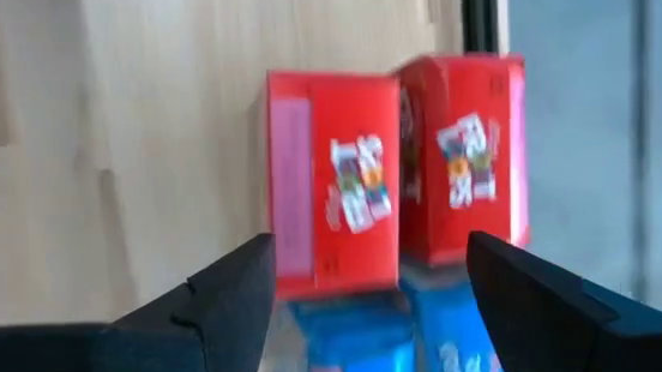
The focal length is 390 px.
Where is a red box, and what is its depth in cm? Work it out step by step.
Location: (462, 123)
Edges: (458, 56), (465, 253)
Span in the image = sqrt((465 - 458)^2 + (253 - 56)^2) = 197 px
Actual span ≈ 6.8 cm
Distance from the camera = focal length * actual span / span in the image = 390 * 6.8 / 197 = 13.5 cm
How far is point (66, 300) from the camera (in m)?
0.252
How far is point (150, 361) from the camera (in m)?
0.047
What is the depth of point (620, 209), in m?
1.523
